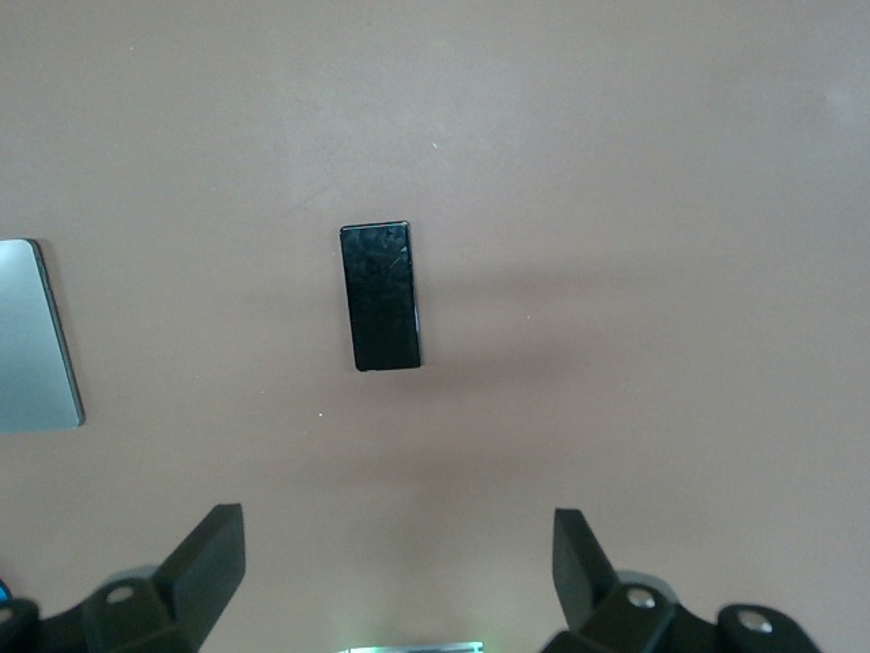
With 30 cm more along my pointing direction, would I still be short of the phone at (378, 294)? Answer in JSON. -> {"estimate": true}
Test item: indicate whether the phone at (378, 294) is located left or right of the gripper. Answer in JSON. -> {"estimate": "left"}
